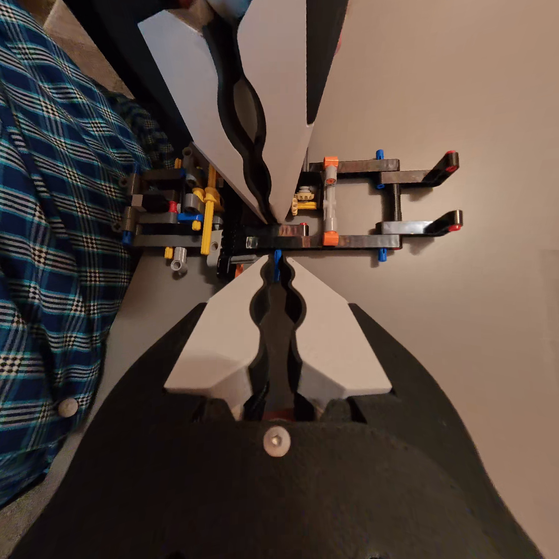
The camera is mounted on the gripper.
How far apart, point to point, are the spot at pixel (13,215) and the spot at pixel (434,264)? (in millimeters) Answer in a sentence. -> The estimated distance from the spot at pixel (434,264) to the spot at pixel (13,215) is 220 millimeters.
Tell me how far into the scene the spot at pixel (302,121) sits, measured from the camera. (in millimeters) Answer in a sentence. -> Looking through the camera, the spot at pixel (302,121) is about 99 millimeters away.
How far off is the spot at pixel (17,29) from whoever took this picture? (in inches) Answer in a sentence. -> The distance from the camera to the spot at pixel (17,29) is 5.6 inches.
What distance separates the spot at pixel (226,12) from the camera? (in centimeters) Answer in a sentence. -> Seen from the camera, the spot at pixel (226,12) lies at a depth of 9.2 centimeters.
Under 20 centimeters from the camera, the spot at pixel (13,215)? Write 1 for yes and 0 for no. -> 1
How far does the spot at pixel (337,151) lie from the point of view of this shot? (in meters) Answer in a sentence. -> The spot at pixel (337,151) has a depth from the camera of 0.159 meters.
